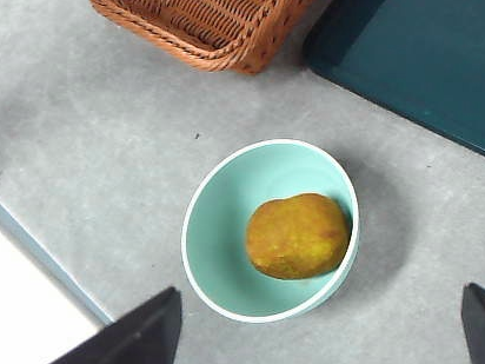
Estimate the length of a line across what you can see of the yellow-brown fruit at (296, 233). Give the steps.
Actual span ≈ 5.5 cm
Opposite edges: (289, 197), (306, 279)
Span in pixels = √((306 - 289)² + (279 - 197)²) = 84 px
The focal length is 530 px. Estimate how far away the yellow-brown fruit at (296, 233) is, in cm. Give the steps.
Depth = focal length · actual span / span in pixels = 530 · 5.5 / 84 = 34.7 cm
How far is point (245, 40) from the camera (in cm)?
39.2
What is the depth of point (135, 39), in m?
0.516
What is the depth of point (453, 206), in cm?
36.1
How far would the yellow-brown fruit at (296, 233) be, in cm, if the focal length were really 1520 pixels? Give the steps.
Depth = focal length · actual span / span in pixels = 1520 · 5.5 / 84 = 99.5 cm
